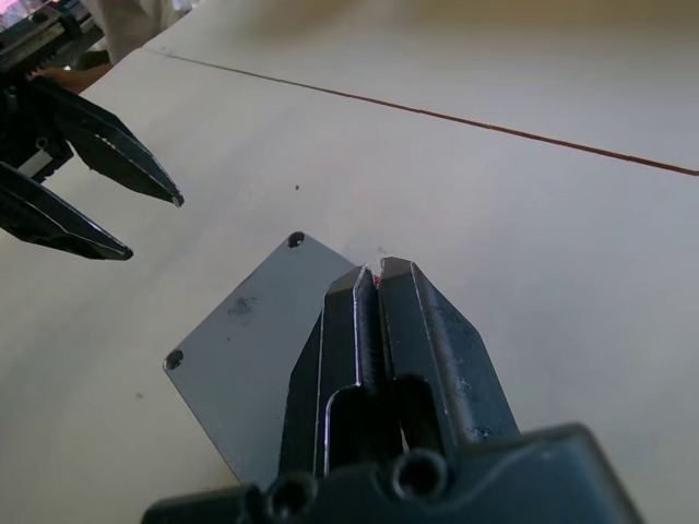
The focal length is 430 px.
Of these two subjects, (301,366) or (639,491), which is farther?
(639,491)

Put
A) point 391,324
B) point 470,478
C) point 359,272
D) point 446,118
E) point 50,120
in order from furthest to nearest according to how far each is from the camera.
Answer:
point 446,118, point 50,120, point 359,272, point 391,324, point 470,478

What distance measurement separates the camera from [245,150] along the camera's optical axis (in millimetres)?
292

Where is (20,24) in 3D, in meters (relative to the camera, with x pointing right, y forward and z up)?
(-0.135, 0.173, 0.096)

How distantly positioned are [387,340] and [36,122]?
0.181 m

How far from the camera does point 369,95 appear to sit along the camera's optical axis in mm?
290

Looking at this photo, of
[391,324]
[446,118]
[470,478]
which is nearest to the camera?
[470,478]

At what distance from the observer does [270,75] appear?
344mm

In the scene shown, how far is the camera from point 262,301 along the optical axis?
5.26 inches

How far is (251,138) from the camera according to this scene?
0.981 feet

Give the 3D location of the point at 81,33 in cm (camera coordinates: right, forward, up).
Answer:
(-12.1, 19.0, 10.1)

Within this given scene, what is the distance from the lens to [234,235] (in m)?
0.250

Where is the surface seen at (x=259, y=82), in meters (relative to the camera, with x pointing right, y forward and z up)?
(-0.074, 0.348, 0.144)

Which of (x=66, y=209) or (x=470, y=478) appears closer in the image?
(x=470, y=478)

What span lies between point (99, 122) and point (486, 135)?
0.623 feet

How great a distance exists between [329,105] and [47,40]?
16.2 cm

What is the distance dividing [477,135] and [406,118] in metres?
0.047

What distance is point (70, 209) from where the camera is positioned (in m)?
0.146

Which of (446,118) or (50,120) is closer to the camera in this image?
(50,120)

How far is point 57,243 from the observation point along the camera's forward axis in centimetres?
14.6

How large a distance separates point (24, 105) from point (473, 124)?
0.711 feet

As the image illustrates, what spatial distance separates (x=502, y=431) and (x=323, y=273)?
88 mm

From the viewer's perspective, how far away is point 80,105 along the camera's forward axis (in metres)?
0.164
